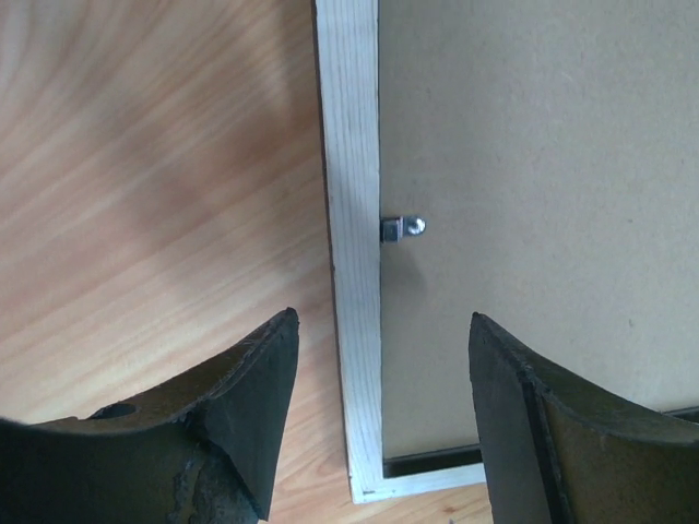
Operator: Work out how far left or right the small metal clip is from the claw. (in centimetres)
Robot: 0.6 cm right.
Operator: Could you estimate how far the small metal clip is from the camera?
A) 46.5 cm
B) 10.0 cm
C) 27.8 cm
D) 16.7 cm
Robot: D
